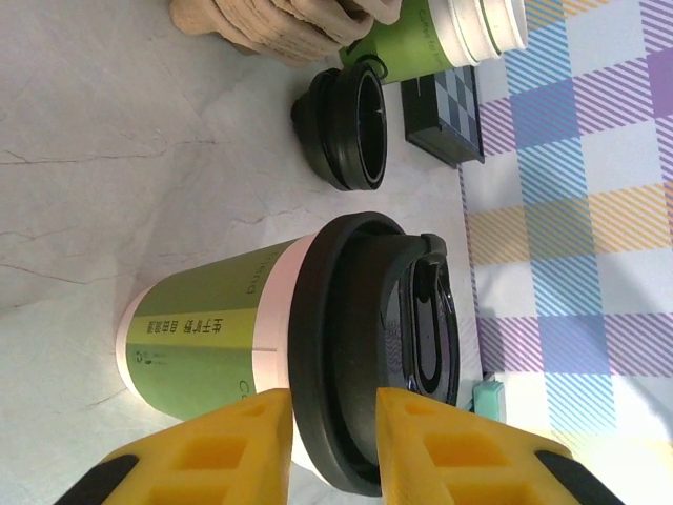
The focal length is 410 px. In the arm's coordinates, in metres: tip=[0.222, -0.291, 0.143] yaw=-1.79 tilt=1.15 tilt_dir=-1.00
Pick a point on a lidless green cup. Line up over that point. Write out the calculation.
Lidless green cup: at (442, 38)
Going straight down, the gripper lands at: (311, 408)
Offset right in the image ~ 0.166 m
Offset up in the image ~ 0.234 m
Image right, in the arm's axes = (cos(yaw), sin(yaw)) = (cos(-1.79), sin(-1.79)) = (-0.217, -0.976)
Image up, in the arm's axes = (-sin(yaw), cos(yaw)) = (0.976, -0.217)
Move = offset right * image right + offset up * image up = 0.166 * (-0.217, -0.976) + 0.234 * (0.976, -0.217) = (0.192, -0.213) m
Target = tip + move = (0.222, -0.291) + (0.192, -0.213) = (0.414, -0.504) m
Distance to move = sqrt(0.192**2 + (-0.213)**2) = 0.287 m
Already lined up (within 0.02 m)? 0.287 >= 0.02, so no
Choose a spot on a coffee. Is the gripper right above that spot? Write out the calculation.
Coffee: at (221, 342)
Going straight down, the gripper lands at: (311, 408)
Offset right in the image ~ 0.007 m, after correcting for the viewing angle (in raw pixels, the point is left of the landing spot)
Offset up in the image ~ 0.017 m
Image right, in the arm's axes = (cos(yaw), sin(yaw)) = (cos(-1.79), sin(-1.79)) = (-0.217, -0.976)
Image up, in the arm's axes = (-sin(yaw), cos(yaw)) = (0.976, -0.217)
Move = offset right * image right + offset up * image up = 0.007 * (-0.217, -0.976) + 0.017 * (0.976, -0.217) = (0.015, -0.011) m
Target = tip + move = (0.222, -0.291) + (0.015, -0.011) = (0.237, -0.302) m
Distance to move = sqrt(0.015**2 + (-0.011)**2) = 0.019 m
Lined up (within 0.02 m)? 0.019 < 0.02, so yes
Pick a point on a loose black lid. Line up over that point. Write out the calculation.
Loose black lid: at (348, 125)
Going straight down, the gripper lands at: (311, 408)
Offset right in the image ~ 0.123 m
Offset up in the image ~ 0.159 m
Image right, in the arm's axes = (cos(yaw), sin(yaw)) = (cos(-1.79), sin(-1.79)) = (-0.217, -0.976)
Image up, in the arm's axes = (-sin(yaw), cos(yaw)) = (0.976, -0.217)
Move = offset right * image right + offset up * image up = 0.123 * (-0.217, -0.976) + 0.159 * (0.976, -0.217) = (0.128, -0.155) m
Target = tip + move = (0.222, -0.291) + (0.128, -0.155) = (0.350, -0.446) m
Distance to move = sqrt(0.128**2 + (-0.155)**2) = 0.201 m
Already lined up (within 0.02 m)? 0.201 >= 0.02, so no
